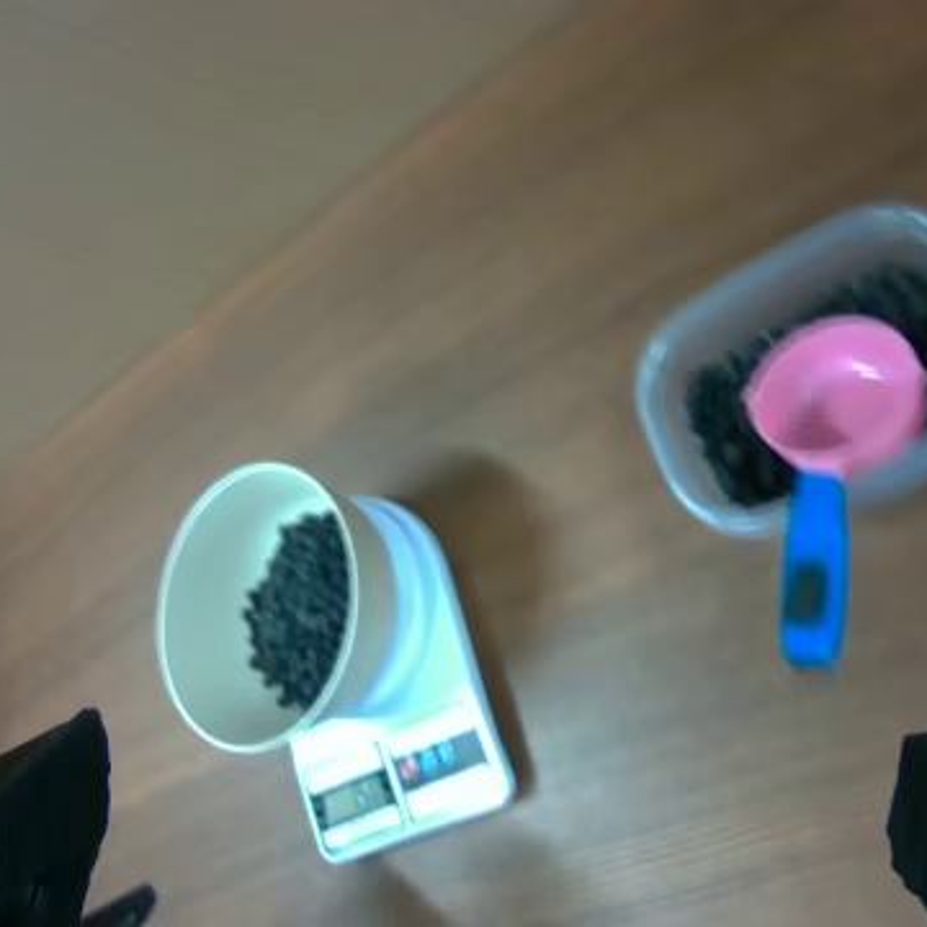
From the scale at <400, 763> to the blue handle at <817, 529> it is 30.2 centimeters.
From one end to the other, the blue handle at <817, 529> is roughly 8.0 centimeters.
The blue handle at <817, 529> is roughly 2.5 centimeters across.
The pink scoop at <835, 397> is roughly 7.2 centimeters across.
